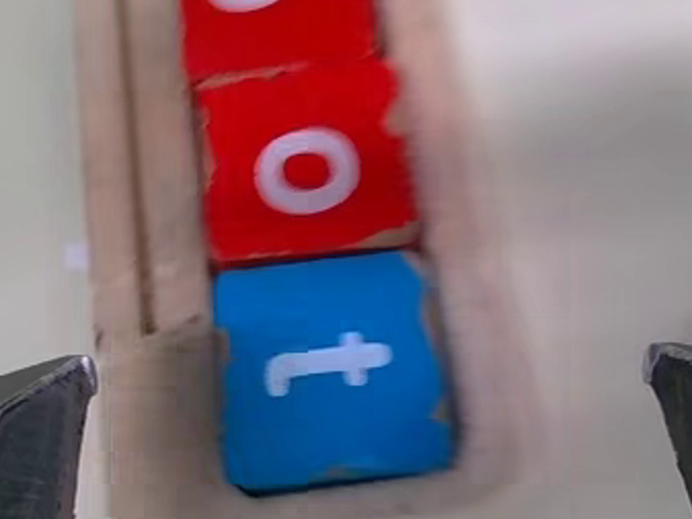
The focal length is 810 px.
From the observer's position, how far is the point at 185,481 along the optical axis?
0.113 m

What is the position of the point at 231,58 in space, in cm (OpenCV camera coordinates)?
(-1.8, -3.2, 13.1)

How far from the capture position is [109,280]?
0.410 feet

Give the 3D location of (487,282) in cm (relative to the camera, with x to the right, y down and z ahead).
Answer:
(2.1, 0.3, 12.2)

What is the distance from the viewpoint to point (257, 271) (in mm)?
119

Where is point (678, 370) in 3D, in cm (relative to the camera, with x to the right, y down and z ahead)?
(3.8, 1.3, 9.4)

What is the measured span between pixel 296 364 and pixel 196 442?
19mm

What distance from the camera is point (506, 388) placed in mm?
116

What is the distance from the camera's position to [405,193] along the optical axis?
123 millimetres

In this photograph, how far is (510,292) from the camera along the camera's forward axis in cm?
12.3

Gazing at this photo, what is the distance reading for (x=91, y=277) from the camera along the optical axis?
0.414 feet

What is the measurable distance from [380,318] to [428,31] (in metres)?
0.051

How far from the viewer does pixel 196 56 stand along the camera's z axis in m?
0.131

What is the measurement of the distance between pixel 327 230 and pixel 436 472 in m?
0.038

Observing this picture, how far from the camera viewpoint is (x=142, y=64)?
13.7cm

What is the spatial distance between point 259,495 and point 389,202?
0.153 feet

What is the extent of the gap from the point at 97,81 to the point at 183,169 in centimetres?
2.3
